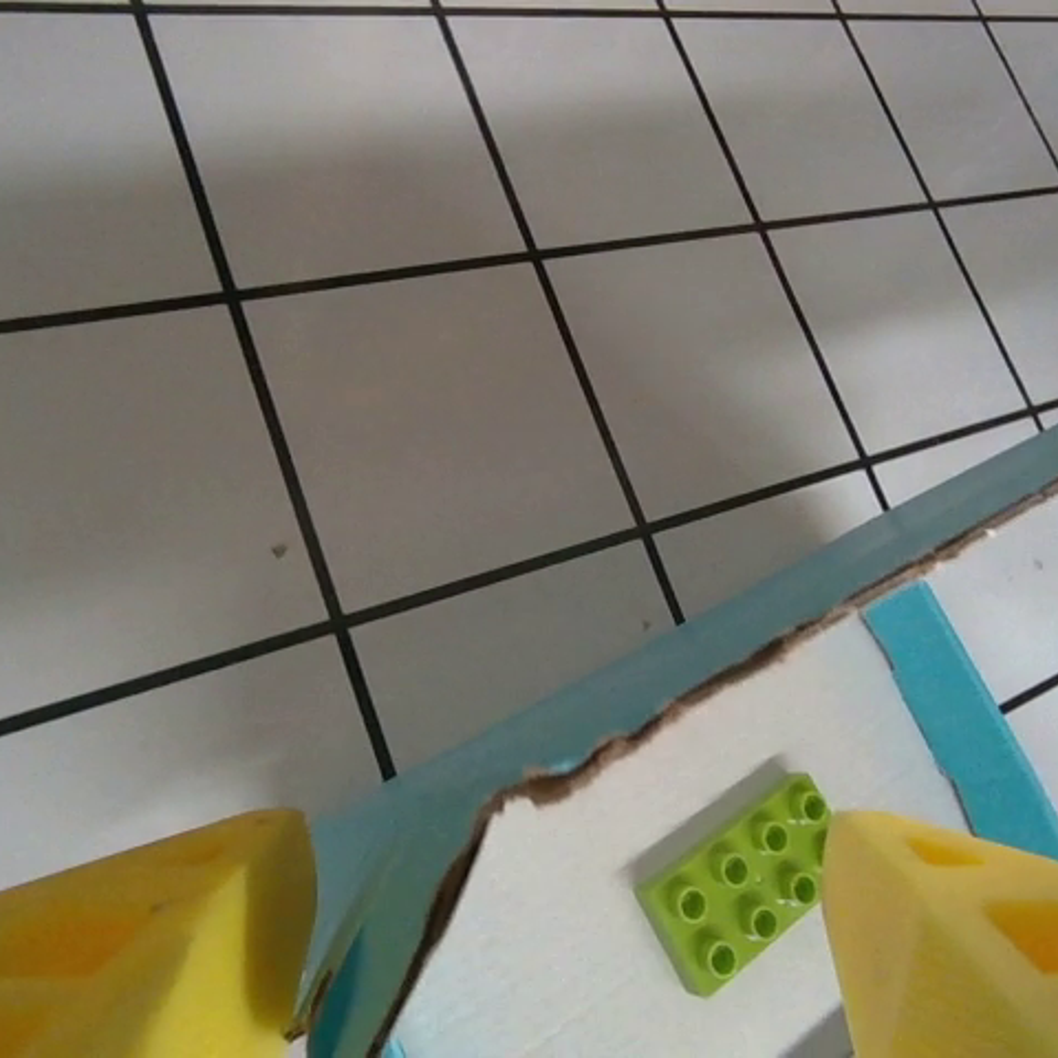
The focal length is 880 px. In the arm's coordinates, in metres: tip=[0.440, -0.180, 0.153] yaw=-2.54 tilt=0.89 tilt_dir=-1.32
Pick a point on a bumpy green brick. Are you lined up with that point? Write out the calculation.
Bumpy green brick: pixel (746, 882)
Going straight down, the gripper lands at: (356, 854)
Gap right in the image: about 0.107 m
Gap up in the image: about -0.007 m
Image right, in the arm's axes = (cos(yaw), sin(yaw)) = (cos(-2.54), sin(-2.54)) = (-0.824, -0.566)
Image up, in the arm's axes = (-sin(yaw), cos(yaw)) = (0.566, -0.824)
Move = gap right * image right + gap up * image up = 0.107 * (-0.824, -0.566) + (-0.007) * (0.566, -0.824) = (-0.092, -0.055) m
Target = tip + move = (0.440, -0.180) + (-0.092, -0.055) = (0.348, -0.235) m
Length of the move = sqrt((-0.092)^2 + (-0.055)^2) = 0.107 m
Lined up (within 0.02 m)? 0.107 >= 0.02, so no
